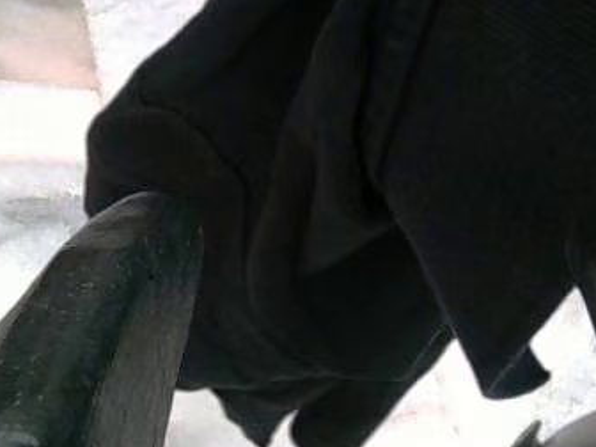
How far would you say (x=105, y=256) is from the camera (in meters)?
0.074

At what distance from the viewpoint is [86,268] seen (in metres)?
0.071

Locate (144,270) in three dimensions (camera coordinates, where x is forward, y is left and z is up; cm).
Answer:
(7.5, 1.6, -0.5)

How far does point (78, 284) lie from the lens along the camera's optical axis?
6.9 cm

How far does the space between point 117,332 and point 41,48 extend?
957 millimetres

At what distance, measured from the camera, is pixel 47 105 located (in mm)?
900

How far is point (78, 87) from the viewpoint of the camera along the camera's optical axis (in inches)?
36.44

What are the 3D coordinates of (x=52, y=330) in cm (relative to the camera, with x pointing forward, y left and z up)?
(6.3, 2.1, -0.9)

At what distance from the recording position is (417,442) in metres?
0.806

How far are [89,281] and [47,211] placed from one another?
0.808 m

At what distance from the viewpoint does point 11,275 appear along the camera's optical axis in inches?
31.01

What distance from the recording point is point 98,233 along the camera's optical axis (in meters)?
0.079

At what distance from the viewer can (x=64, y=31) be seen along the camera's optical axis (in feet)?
3.154

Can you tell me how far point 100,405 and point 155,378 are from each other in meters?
0.017

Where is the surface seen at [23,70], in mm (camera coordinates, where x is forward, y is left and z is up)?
(914, 346, 195)
